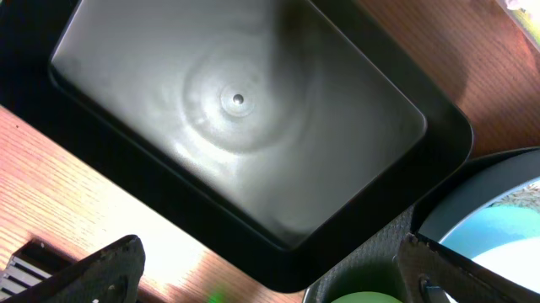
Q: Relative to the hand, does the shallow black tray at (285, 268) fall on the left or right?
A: right
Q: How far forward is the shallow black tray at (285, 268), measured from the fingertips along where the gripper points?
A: 3.9 inches
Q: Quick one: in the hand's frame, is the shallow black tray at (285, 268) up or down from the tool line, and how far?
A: down by 4.8 inches
